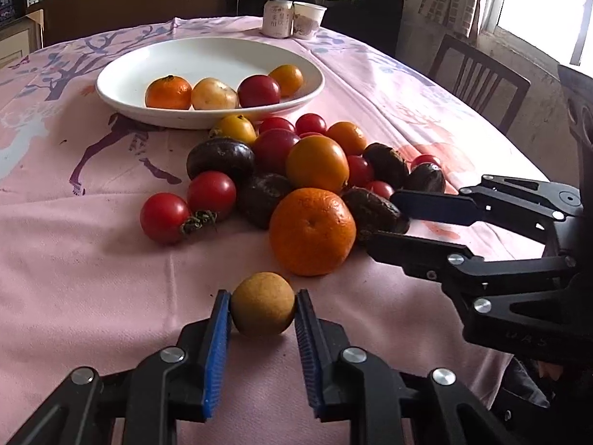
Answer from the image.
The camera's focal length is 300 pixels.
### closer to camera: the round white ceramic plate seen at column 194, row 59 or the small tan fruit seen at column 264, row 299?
the small tan fruit

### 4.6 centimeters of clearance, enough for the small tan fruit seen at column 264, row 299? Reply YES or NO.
YES

